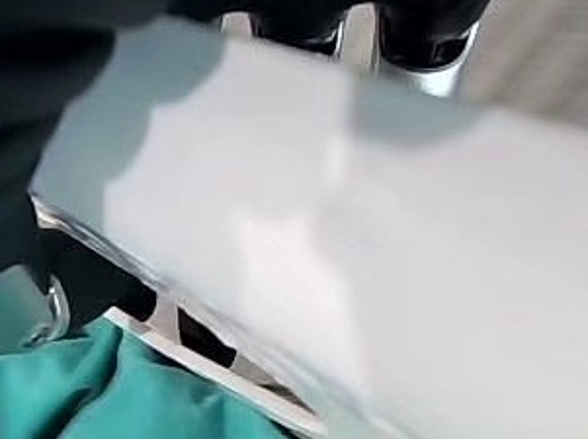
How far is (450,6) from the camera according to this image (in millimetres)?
88

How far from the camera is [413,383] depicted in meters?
0.061

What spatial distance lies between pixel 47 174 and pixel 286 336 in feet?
0.126

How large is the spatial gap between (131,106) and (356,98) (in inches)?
1.04

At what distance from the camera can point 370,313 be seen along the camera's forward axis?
0.062 m

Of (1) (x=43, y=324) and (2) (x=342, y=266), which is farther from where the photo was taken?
(1) (x=43, y=324)

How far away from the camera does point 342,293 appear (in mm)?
63

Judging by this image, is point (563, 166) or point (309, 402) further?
point (309, 402)

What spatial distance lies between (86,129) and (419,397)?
5.0cm

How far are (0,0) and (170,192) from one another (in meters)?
0.026

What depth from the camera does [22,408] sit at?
13.4 cm

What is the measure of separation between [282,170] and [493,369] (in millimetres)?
28

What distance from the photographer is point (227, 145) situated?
0.069 m

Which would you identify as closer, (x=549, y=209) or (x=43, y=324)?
(x=549, y=209)

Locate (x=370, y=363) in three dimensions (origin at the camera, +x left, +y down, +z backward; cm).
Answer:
(-0.8, 1.5, -6.2)

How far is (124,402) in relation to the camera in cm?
12.9

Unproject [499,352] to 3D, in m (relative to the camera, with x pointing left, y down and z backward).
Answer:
(-0.019, 0.012, -0.057)

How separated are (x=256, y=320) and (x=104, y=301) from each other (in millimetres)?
42

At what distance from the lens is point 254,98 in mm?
67

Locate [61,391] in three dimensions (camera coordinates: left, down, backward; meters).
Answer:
(0.055, 0.040, -0.135)

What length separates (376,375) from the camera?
6.3cm
